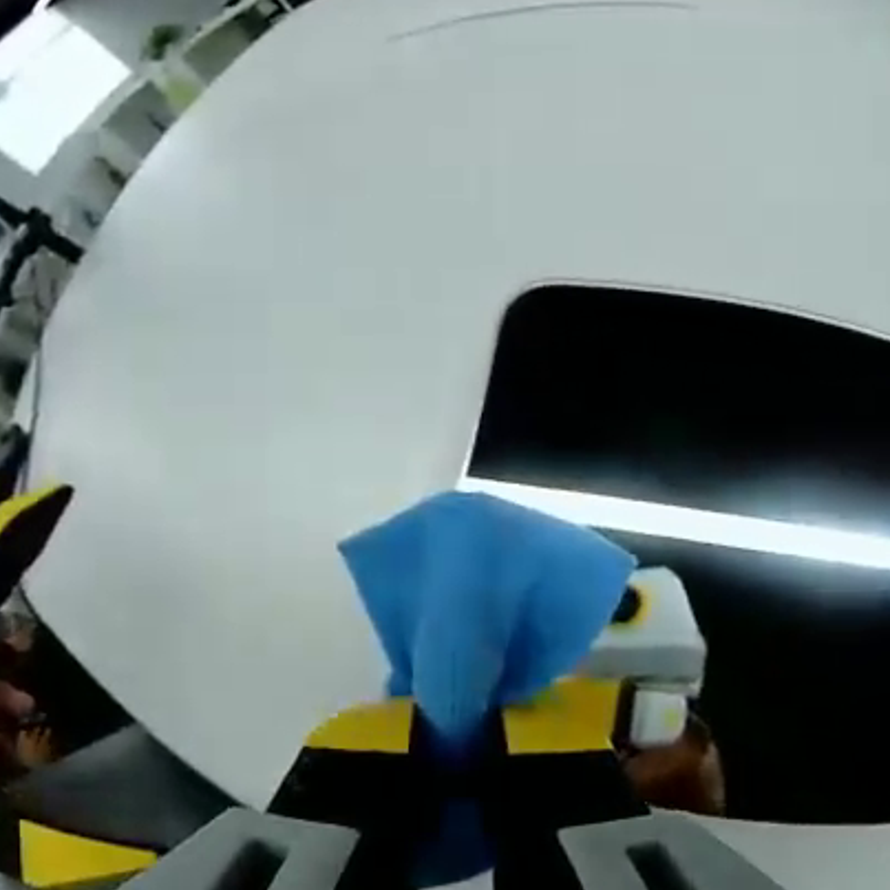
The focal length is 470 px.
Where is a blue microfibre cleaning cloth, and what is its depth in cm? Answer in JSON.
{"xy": [489, 595], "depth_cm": 10.1}
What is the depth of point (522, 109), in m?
0.189
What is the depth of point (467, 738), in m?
0.091
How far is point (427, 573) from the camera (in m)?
0.105
